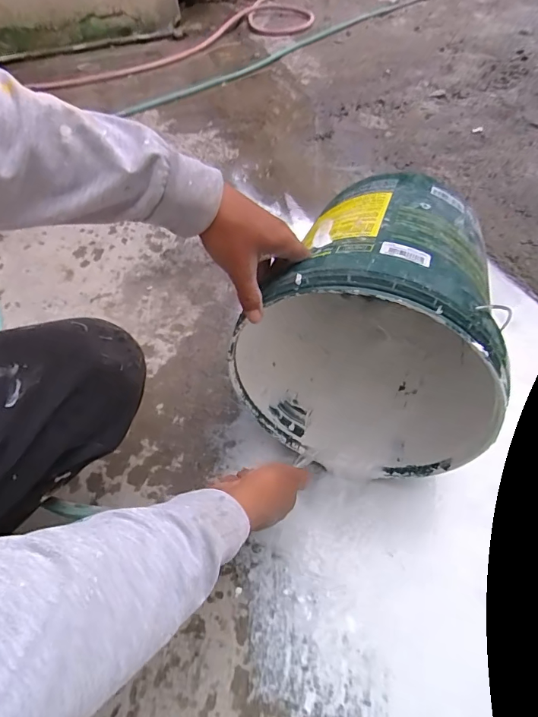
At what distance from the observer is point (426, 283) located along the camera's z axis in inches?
15.52

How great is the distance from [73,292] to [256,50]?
1475mm

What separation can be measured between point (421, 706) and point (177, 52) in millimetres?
2261

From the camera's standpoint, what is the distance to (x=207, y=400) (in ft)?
2.287

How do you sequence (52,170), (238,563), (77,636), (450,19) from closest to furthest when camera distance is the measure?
(77,636)
(52,170)
(238,563)
(450,19)

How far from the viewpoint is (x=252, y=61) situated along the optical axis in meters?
1.749

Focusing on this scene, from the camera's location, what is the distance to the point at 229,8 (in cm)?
190.1

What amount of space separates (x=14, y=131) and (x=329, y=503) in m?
0.519

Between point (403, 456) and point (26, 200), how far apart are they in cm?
51.0

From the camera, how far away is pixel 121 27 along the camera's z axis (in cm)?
183.3

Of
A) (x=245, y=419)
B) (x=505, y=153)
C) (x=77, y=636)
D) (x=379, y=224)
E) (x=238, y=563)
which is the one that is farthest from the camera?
(x=505, y=153)

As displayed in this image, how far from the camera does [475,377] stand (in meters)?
0.628

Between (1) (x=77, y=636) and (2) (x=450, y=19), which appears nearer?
(1) (x=77, y=636)

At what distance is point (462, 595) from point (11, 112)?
0.617 meters

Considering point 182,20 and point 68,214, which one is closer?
point 68,214

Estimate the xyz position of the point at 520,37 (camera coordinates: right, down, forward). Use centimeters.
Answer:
(90.9, -115.8, 156.8)

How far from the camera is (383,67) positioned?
149.7 centimetres

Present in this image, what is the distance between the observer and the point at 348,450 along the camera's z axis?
604 millimetres

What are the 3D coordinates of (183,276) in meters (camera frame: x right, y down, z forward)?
(-0.177, -0.169, 0.899)

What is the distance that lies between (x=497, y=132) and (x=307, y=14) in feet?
4.109

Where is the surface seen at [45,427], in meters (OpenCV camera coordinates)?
(-0.202, 0.063, 0.394)

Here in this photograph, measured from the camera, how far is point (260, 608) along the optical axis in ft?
1.669

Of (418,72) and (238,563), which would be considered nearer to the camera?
(238,563)
